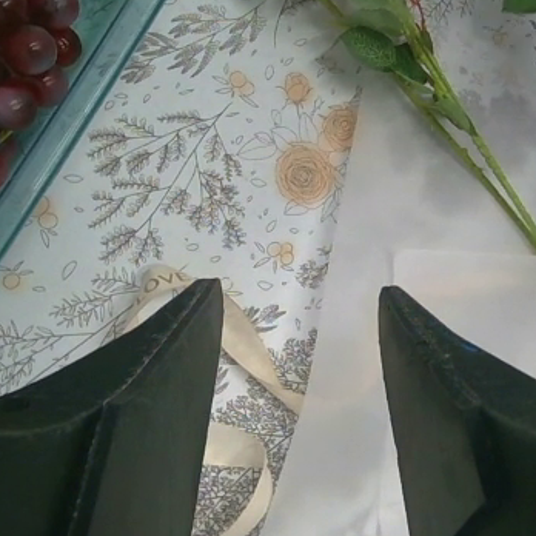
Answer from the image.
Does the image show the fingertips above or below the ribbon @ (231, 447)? above
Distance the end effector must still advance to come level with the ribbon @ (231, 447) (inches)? 1.6 inches
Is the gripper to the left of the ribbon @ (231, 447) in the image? no
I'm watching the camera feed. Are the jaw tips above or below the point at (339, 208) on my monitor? below
